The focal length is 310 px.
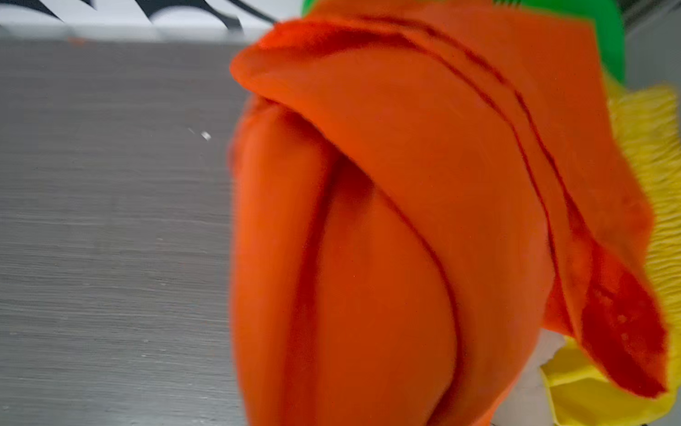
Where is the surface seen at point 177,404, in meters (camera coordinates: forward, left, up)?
(0.319, 0.173, -0.188)

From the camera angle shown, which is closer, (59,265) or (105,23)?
(59,265)

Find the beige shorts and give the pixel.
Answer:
[524, 388]

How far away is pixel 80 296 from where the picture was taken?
12.69 inches

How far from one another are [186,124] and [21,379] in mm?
316

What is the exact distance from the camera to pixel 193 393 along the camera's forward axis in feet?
1.053

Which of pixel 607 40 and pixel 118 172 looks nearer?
pixel 607 40

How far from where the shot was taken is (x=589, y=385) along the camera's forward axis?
0.230 m

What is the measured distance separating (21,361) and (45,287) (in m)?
0.076

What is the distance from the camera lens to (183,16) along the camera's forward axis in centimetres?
36.1

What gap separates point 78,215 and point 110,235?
46 millimetres

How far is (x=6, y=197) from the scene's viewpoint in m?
0.327

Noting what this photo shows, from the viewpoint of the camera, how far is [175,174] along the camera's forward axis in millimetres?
339

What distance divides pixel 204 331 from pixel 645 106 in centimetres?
40.7

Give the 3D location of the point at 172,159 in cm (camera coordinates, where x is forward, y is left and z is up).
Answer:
(34.1, 19.8, 5.9)

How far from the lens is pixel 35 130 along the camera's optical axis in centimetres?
33.5

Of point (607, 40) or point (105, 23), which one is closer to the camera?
point (607, 40)

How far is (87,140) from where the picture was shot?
33.7 centimetres
